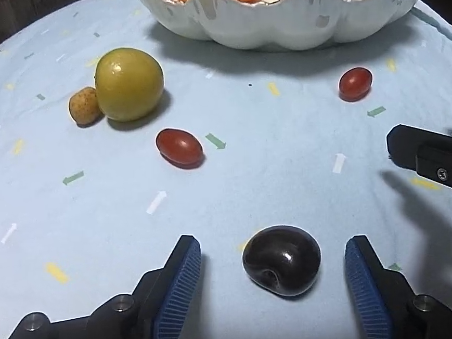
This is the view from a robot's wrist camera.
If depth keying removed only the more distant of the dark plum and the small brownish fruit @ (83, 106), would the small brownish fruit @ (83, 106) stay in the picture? No.
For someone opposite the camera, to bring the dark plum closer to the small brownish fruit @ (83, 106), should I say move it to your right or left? Right.
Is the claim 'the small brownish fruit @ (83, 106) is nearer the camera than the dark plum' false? Yes.
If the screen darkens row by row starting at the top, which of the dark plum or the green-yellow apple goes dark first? The green-yellow apple.
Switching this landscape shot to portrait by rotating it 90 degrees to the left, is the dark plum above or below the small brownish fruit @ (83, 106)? Above.
